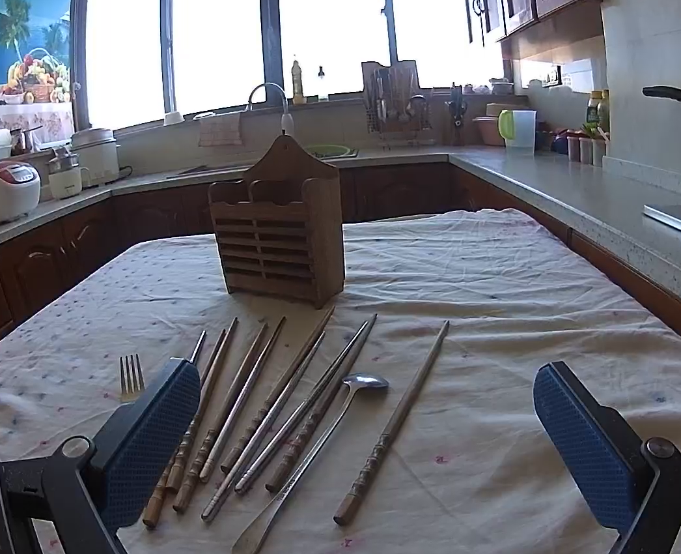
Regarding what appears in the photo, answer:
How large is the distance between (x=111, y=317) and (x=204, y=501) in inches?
12.81

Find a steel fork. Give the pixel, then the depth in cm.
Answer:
(132, 376), 32.4 cm

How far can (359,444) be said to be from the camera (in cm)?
24.2

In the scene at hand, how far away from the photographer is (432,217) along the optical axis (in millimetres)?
710

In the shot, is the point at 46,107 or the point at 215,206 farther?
the point at 46,107

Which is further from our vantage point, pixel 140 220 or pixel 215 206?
pixel 140 220

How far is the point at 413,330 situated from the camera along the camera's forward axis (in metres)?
0.370

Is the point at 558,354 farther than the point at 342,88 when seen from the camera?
No

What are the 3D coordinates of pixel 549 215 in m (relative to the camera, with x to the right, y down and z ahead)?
(0.363, -0.103, 0.624)

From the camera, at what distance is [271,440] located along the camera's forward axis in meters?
0.248

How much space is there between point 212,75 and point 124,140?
2.092 ft

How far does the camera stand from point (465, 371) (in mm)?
299

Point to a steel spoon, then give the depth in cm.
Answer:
[318, 451], 23.8 cm

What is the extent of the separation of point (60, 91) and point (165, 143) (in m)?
0.862

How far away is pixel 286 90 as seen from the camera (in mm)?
1957

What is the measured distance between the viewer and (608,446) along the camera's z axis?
63mm

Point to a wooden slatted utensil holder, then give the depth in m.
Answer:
(282,229), 0.422 m

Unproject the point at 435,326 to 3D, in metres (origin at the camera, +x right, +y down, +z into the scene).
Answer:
(0.088, 0.047, 0.368)

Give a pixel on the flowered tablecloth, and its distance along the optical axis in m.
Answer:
(552, 320), 0.343 m

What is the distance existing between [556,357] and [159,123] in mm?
2340

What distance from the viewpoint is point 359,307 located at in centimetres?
42.8
